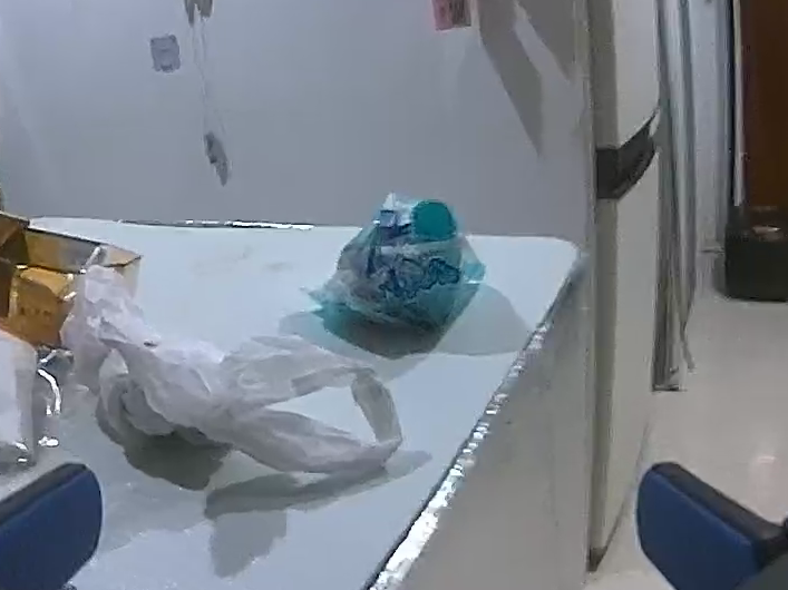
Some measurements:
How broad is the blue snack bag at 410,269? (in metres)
0.066 metres.

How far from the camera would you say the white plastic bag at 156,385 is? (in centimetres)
30.5 centimetres.

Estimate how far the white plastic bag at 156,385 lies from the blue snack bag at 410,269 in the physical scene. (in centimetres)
15.9 centimetres.

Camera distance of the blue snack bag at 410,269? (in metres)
0.420 metres.

